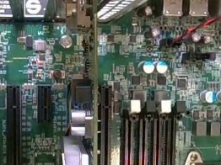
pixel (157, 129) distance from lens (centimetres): 24
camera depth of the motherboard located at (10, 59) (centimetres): 22
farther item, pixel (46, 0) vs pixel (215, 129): pixel (215, 129)
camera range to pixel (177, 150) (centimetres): 25
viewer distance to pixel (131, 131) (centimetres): 24
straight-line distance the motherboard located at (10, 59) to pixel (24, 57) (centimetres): 1
